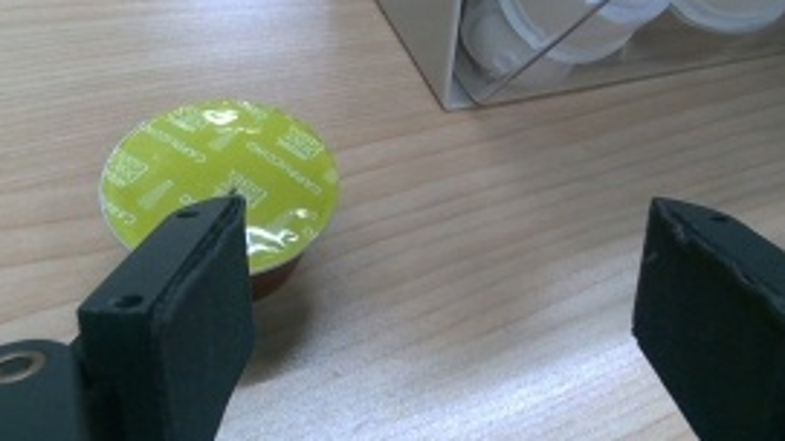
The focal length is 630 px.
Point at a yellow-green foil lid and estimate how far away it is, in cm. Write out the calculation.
Pixel: (224, 146)
Endpoints: (112, 158), (333, 205)
Size in pixels = √((333 − 112)² + (205 − 158)²) = 226 px
True size ≈ 5.2 cm
Distance from the camera = focal length × true size / size in pixels = 630 × 5.2 / 226 = 14.5 cm
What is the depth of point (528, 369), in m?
0.169
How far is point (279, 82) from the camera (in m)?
0.218
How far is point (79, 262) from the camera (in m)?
0.166
